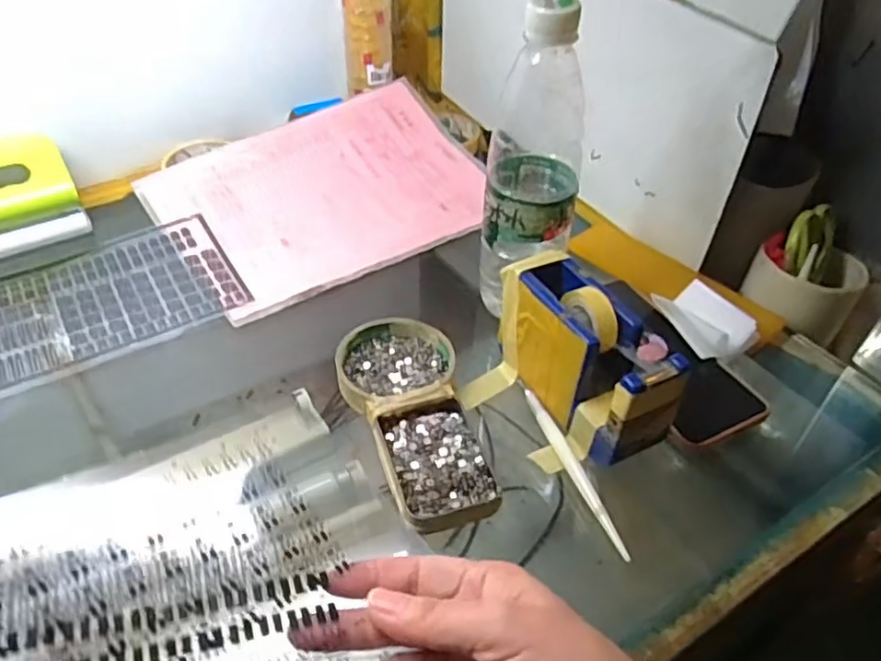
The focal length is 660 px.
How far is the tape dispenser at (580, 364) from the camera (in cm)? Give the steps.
Opposite edges: (515, 264), (657, 443)
True size ≈ 14.9 cm
Size in the image = √((657 − 515)² + (443 − 264)²) = 228 px
Distance from the camera = focal length × true size ÷ size in the image = 660 × 14.9 ÷ 228 = 43.1 cm
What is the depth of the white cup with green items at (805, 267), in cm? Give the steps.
Opposite edges: (827, 204), (759, 306)
True size ≈ 9.9 cm
Size in the image = √((827 − 759)² + (306 − 204)²) = 123 px
Distance from the camera = focal length × true size ÷ size in the image = 660 × 9.9 ÷ 123 = 53.1 cm
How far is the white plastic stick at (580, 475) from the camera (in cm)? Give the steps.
Opposite edges: (524, 389), (629, 561)
True size ≈ 12.9 cm
Size in the image = √((629 − 524)² + (561 − 389)²) = 202 px
Distance from the camera = focal length × true size ÷ size in the image = 660 × 12.9 ÷ 202 = 42.1 cm
